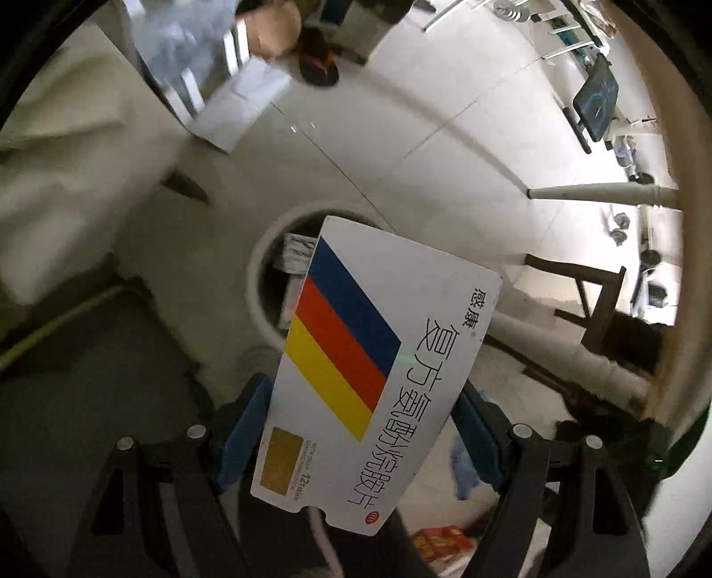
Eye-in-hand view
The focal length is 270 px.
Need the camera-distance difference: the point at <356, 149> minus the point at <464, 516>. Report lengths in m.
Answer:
-0.631
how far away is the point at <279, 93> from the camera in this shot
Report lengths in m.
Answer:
0.480
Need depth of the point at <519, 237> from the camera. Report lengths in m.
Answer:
0.803
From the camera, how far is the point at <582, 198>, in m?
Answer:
0.569
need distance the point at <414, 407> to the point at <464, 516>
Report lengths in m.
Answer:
1.824
